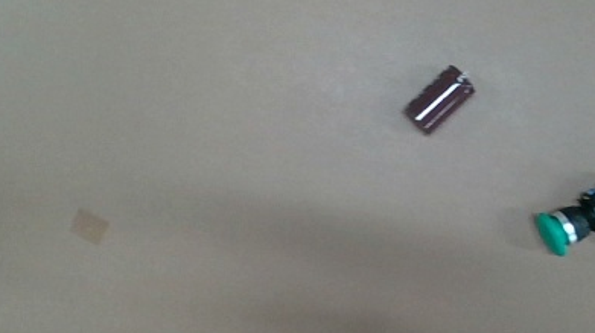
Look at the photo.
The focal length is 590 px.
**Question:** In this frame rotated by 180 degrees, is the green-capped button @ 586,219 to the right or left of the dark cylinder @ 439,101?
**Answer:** left

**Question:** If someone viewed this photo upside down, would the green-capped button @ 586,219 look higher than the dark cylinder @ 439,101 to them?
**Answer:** yes

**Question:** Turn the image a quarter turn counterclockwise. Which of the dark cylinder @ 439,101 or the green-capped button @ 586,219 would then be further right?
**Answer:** the green-capped button

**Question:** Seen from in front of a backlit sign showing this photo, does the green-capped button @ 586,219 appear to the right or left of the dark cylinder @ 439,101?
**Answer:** right

